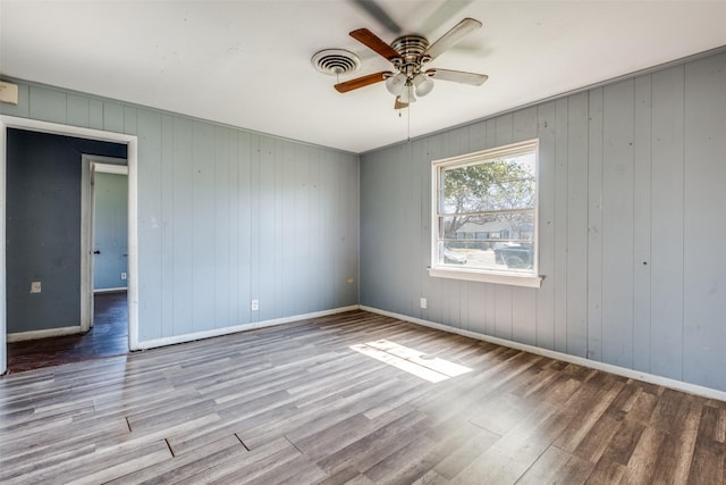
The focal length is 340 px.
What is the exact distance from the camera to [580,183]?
3041 millimetres

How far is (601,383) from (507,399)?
88 centimetres

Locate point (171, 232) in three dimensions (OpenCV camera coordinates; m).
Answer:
(-2.06, -0.11, 3.62)

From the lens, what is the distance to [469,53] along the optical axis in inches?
95.4

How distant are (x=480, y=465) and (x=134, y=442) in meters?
1.90

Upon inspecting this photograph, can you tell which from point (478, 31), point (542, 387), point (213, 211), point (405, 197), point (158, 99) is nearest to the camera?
point (478, 31)

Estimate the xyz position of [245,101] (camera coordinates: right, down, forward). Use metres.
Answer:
(-1.15, -1.38, 3.30)

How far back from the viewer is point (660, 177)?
2.63 meters

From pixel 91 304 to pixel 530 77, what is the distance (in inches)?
215

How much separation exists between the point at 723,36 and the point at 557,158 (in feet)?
4.05

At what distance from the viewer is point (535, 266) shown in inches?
132

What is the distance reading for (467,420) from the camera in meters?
2.13

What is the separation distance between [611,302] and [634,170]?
1.11 metres

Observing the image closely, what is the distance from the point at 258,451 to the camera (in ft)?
6.00

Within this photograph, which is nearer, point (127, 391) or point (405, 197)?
point (127, 391)

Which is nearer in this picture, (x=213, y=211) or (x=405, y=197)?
(x=213, y=211)

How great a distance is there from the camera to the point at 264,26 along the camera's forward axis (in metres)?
2.14

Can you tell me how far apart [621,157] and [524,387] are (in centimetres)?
206

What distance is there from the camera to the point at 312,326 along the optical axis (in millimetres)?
4340

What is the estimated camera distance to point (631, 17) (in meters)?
2.03

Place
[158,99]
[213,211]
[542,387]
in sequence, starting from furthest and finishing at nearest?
1. [213,211]
2. [158,99]
3. [542,387]

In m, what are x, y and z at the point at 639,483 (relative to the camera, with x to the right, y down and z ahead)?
(1.31, 1.14, 1.60)

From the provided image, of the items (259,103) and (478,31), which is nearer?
(478,31)
